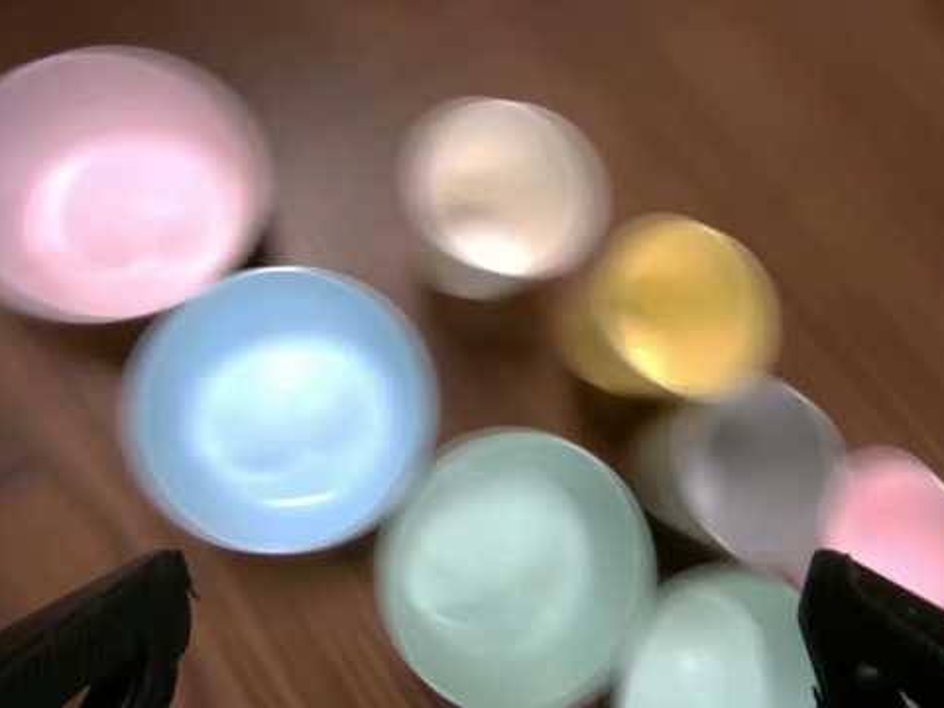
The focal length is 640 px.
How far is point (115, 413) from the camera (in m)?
0.29
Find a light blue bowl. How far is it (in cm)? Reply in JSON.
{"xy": [284, 390], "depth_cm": 31.1}
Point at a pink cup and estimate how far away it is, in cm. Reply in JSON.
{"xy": [99, 185], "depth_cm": 31.2}
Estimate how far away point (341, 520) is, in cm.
29.5
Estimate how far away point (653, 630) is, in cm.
33.4
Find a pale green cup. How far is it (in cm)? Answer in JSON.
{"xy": [514, 549], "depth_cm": 32.2}
